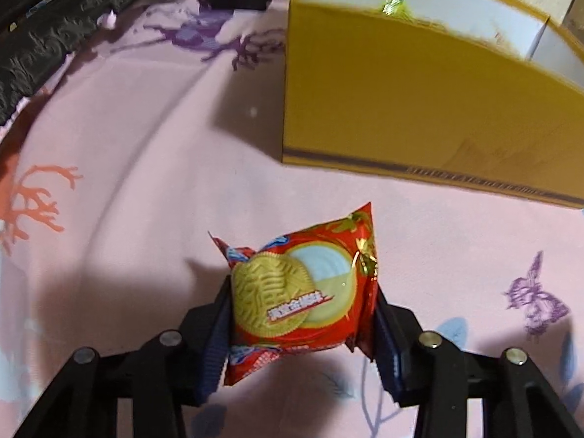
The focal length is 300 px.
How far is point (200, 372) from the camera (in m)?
0.070
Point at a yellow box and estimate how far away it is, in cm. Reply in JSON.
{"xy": [489, 98], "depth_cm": 14.1}
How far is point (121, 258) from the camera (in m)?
0.168
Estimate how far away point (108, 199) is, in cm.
19.1
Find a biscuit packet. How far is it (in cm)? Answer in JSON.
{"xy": [305, 292], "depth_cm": 9.6}
